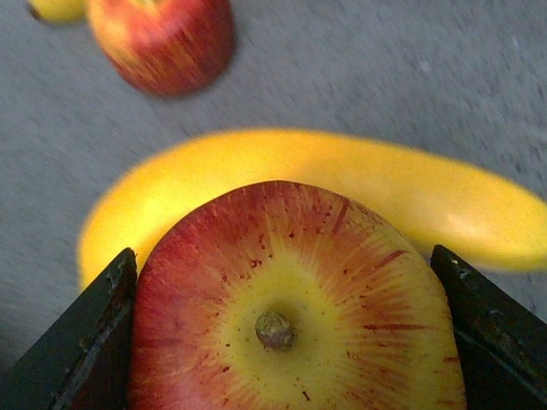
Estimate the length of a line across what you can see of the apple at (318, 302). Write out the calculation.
Physical size ≈ 5.5 cm
Edge pixels: (135, 302), (446, 302)
Size in the image = 446 - 135 = 311 px
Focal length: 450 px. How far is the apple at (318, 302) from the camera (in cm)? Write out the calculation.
Distance from the camera = focal length * physical size / size in the image = 450 * 5.5 / 311 = 8.0 cm
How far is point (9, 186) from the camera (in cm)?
25.6
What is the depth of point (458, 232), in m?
0.148
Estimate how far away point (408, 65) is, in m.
0.216
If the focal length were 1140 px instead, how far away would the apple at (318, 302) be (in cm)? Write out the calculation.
Distance from the camera = focal length * physical size / size in the image = 1140 * 5.5 / 311 = 20.2 cm
